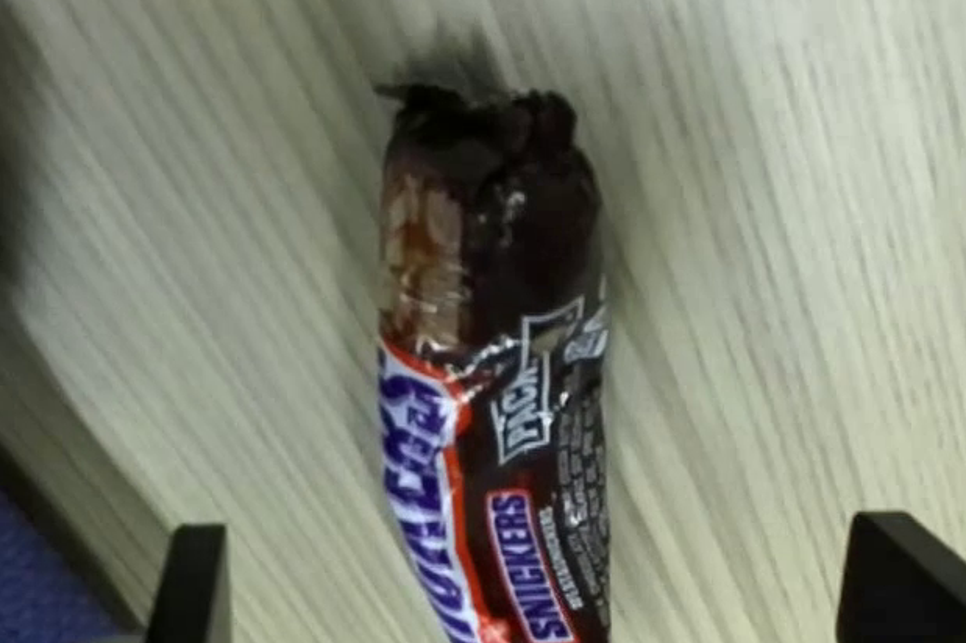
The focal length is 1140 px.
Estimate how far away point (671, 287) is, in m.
0.193
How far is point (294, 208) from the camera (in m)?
0.186
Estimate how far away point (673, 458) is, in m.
0.212
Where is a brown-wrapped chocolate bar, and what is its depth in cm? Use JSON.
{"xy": [489, 180], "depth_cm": 15.6}
